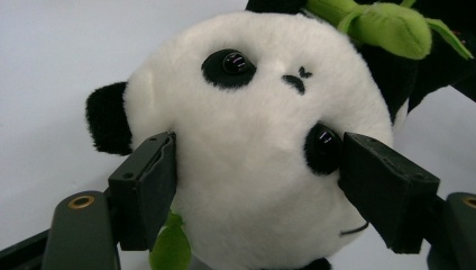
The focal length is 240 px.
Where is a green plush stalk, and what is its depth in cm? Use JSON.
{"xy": [171, 253], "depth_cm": 9.8}
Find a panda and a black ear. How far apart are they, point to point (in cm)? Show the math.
Panda: at (256, 84), depth ~ 10.4 cm
Black ear: at (106, 118), depth ~ 13.0 cm
Gap in the image plane ~ 7.9 cm
Depth gap = 13.0 - 10.4 = 2.6 cm
Straight-line distance = sqrt(gap in the image plane**2 + depth gap**2) = sqrt(7.9**2 + 2.6**2) = 8.3 cm
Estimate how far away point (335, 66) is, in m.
0.10
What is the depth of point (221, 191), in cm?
10.2
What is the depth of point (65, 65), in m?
0.19
